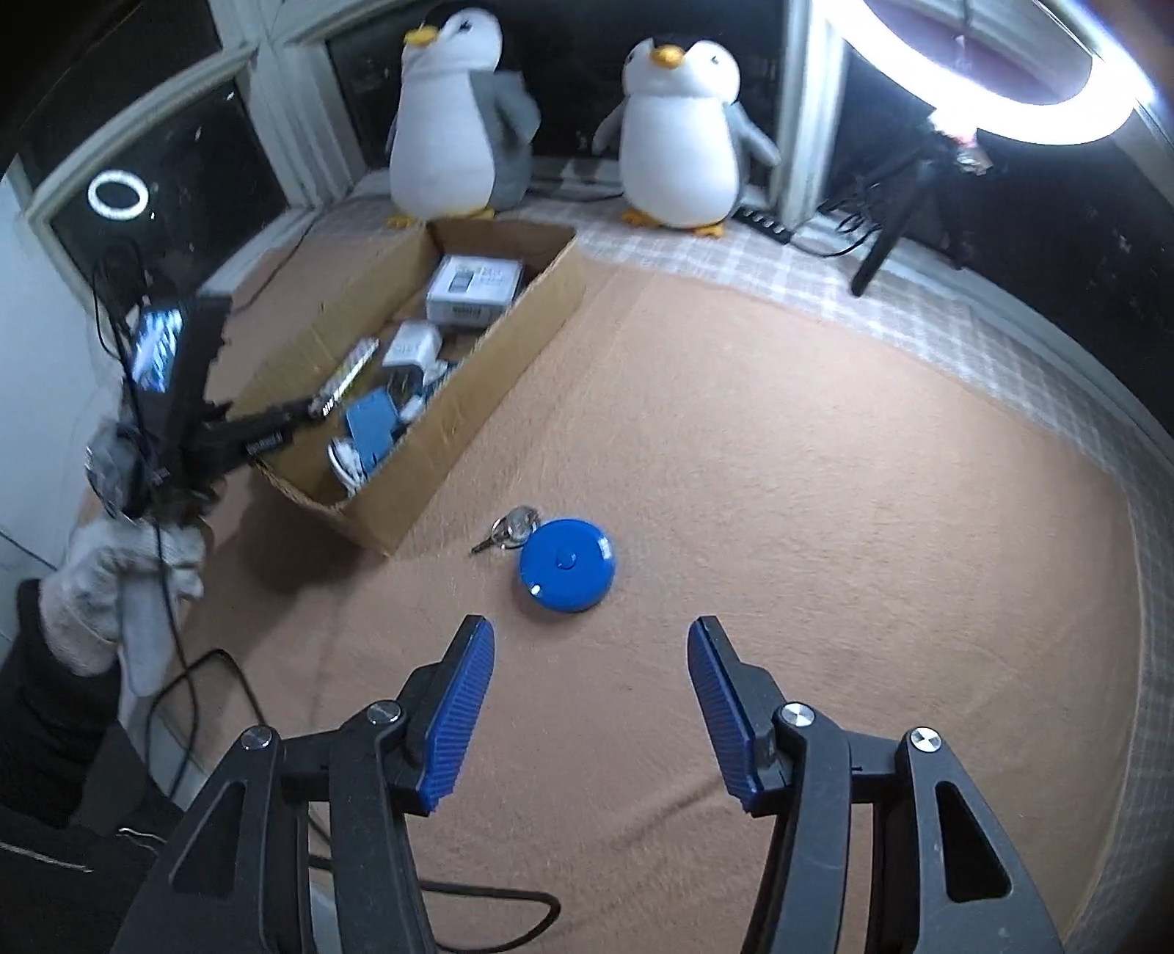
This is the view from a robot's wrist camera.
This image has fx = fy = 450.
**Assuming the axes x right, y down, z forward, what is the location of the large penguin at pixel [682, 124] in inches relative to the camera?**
(3.2, -13.3, 11.2)

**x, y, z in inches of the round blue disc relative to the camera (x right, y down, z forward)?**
(-0.4, 1.1, 9.1)

